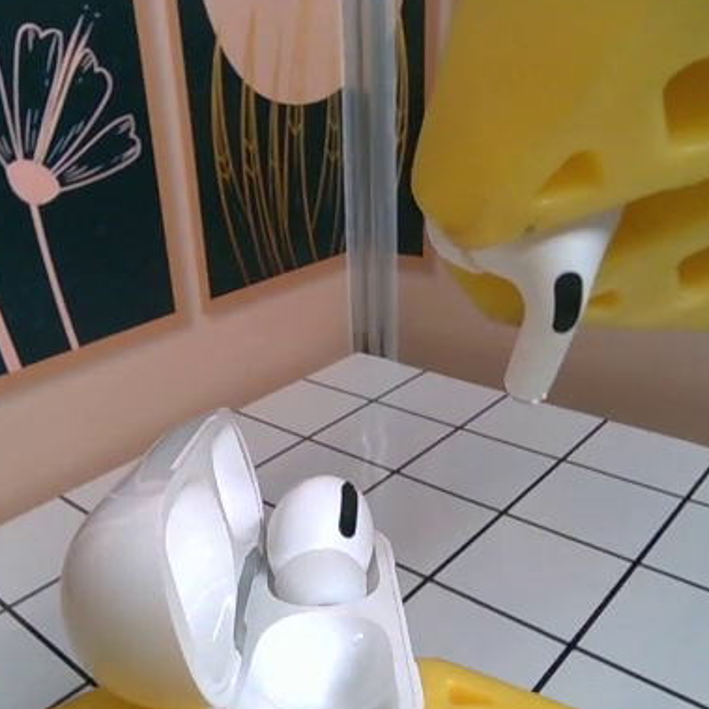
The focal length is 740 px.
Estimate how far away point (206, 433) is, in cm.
9.9
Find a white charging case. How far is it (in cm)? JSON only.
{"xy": [309, 693], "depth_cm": 7.8}
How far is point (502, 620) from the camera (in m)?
0.456
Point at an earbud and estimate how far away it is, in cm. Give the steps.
Location: (322, 526)
Edges: (266, 540), (373, 540)
Size in the image = 373 − 266 = 107 px
Actual size ≈ 1.5 cm
Distance = focal length × actual size / size in the image = 740 × 1.5 / 107 = 10.4 cm
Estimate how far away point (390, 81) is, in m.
0.762
